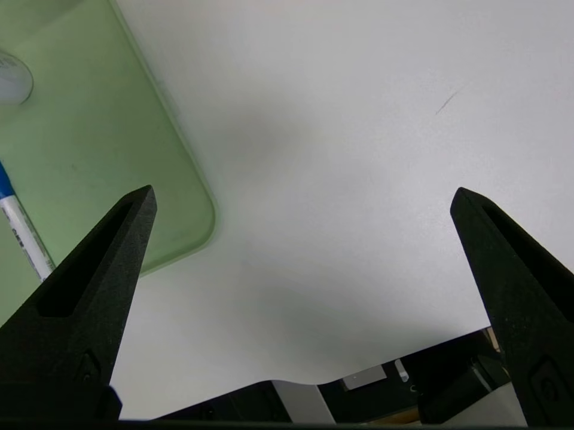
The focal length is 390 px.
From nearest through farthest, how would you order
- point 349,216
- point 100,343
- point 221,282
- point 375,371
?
point 100,343 < point 349,216 < point 221,282 < point 375,371

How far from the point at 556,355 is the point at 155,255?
12.82 inches

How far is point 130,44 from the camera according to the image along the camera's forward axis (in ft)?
1.034

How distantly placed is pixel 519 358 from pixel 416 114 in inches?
9.96

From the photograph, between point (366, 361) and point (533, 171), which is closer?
point (533, 171)

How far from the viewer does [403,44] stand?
11.79 inches

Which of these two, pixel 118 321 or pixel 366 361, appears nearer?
pixel 118 321

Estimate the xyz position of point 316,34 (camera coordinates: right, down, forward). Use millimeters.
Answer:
(23, -140, 303)

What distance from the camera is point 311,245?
33.8 cm

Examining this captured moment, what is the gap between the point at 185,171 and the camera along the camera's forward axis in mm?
332

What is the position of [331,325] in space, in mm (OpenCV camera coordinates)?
(39, 99, 351)

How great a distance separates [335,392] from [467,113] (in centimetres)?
35.9

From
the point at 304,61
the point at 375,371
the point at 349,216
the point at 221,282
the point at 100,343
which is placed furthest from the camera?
the point at 375,371

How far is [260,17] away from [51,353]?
30.1 centimetres

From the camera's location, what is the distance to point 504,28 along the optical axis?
0.956ft

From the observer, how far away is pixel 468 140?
0.309 metres

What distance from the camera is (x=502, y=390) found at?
0.311 meters

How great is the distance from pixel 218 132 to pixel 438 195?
0.188 metres

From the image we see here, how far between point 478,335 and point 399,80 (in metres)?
0.232

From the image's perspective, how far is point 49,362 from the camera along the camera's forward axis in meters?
0.062

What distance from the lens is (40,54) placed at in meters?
0.322

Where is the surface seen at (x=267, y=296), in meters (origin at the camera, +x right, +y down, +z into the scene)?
(-0.018, 0.074, 0.351)

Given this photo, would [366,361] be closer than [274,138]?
No
